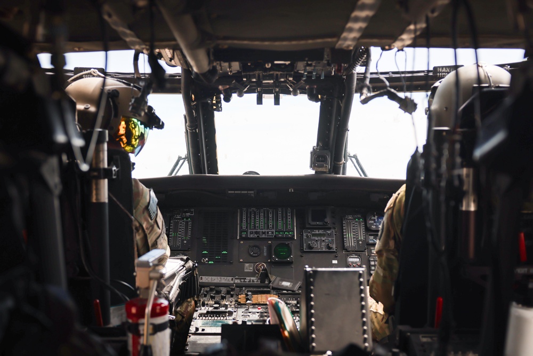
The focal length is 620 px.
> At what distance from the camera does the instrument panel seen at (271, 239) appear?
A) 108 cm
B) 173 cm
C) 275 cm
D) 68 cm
C
